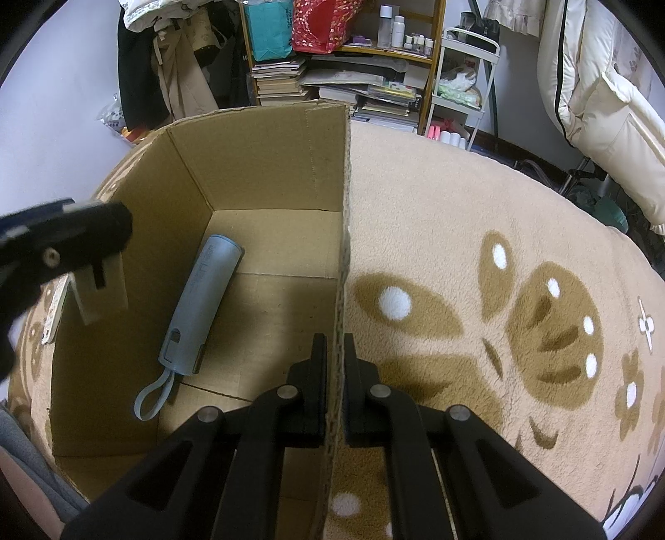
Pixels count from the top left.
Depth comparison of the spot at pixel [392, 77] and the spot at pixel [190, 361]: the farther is the spot at pixel [392, 77].
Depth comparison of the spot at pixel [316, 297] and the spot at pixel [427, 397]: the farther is the spot at pixel [316, 297].
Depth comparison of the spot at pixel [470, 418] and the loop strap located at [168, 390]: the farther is the loop strap located at [168, 390].
